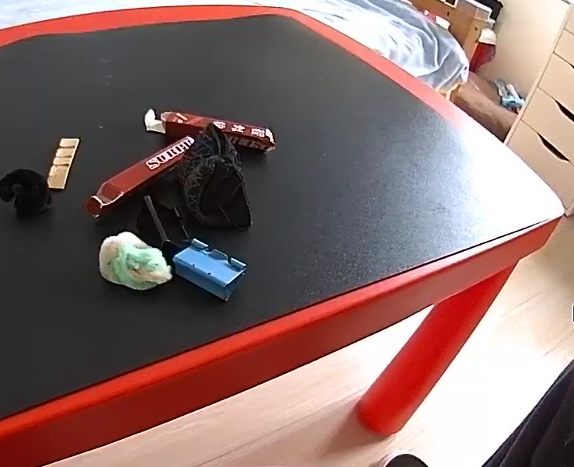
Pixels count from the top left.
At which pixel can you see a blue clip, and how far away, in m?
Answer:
(208, 272), 0.230 m
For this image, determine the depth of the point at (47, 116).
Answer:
0.339 m
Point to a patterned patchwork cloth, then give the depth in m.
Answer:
I don't see the patterned patchwork cloth anywhere in the frame.
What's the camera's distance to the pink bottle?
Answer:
This image doesn't seem to have a pink bottle in it.
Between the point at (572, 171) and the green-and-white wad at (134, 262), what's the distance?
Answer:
1.627 m
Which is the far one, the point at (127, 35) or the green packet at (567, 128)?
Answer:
I can't find the green packet in this picture.
